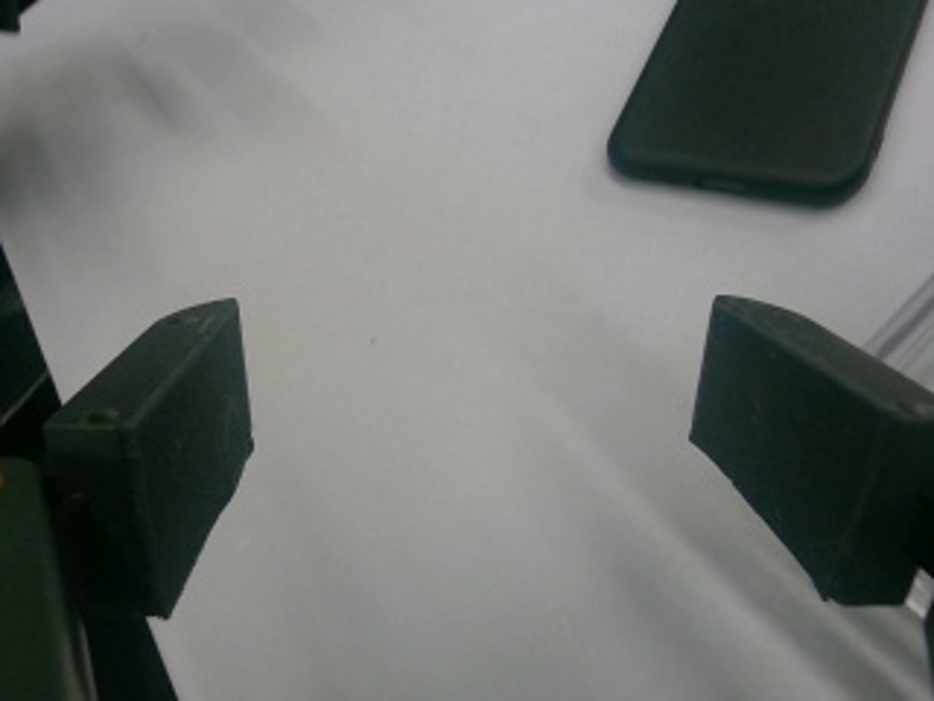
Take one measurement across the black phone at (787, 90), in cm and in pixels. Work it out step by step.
Actual span ≈ 7.4 cm
Opposite edges: (647, 67), (889, 107)
Span in pixels = √((889 − 647)² + (107 − 67)²) = 245 px
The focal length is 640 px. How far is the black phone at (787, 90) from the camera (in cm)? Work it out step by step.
Depth = focal length × actual span ÷ span in pixels = 640 × 7.4 ÷ 245 = 19.3 cm
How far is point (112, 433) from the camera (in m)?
0.067
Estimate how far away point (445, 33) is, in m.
0.287
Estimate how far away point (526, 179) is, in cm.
23.0
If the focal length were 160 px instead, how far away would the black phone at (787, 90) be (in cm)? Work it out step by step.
Depth = focal length × actual span ÷ span in pixels = 160 × 7.4 ÷ 245 = 4.8 cm
